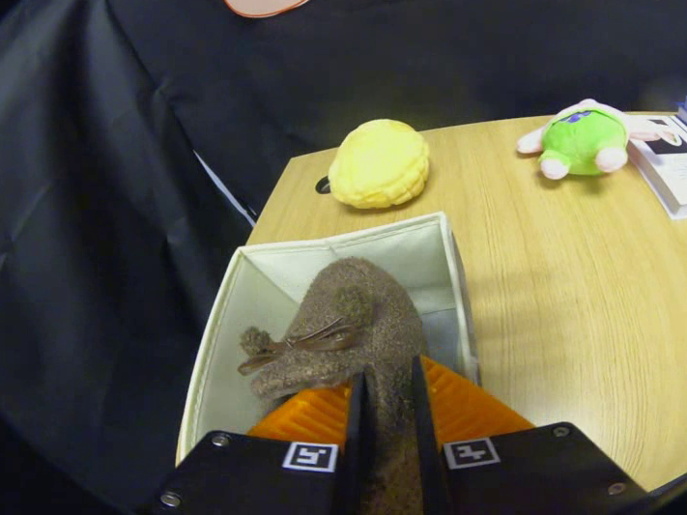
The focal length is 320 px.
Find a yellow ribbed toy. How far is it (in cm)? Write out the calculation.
Position in the image: (378, 170)
Edge pixels: (331, 163), (428, 163)
Apparent size = 428 - 331 = 97 px
Physical size ≈ 14.4 cm
Depth = focal length × physical size / apparent size = 320 × 14.4 / 97 = 47.5 cm
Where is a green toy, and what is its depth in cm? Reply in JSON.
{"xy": [588, 131], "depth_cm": 34.8}
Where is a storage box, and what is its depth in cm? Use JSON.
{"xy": [408, 247], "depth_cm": 25.3}
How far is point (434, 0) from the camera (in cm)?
46.3
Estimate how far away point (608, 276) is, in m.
0.31
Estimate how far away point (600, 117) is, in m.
0.34
